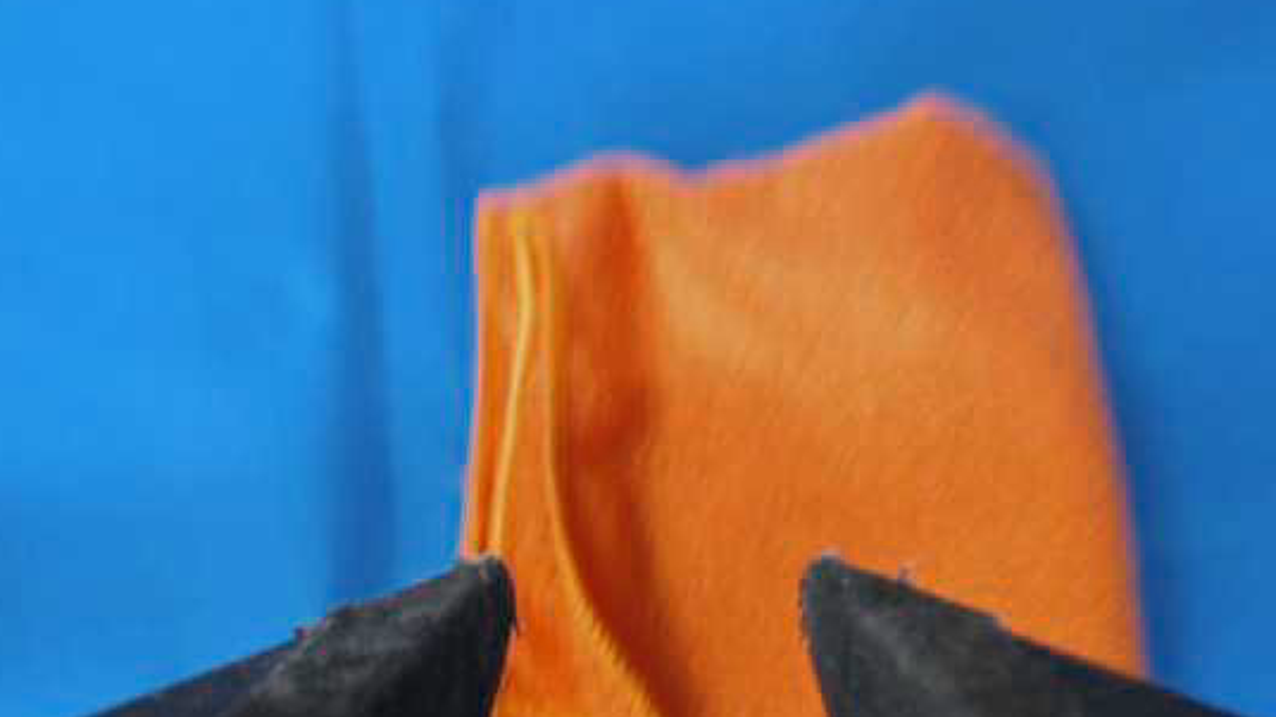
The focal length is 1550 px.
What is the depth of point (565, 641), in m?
0.332
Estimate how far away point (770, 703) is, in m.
0.323
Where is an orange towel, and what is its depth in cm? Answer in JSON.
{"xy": [755, 365], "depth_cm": 35.0}
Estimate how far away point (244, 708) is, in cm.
10.2
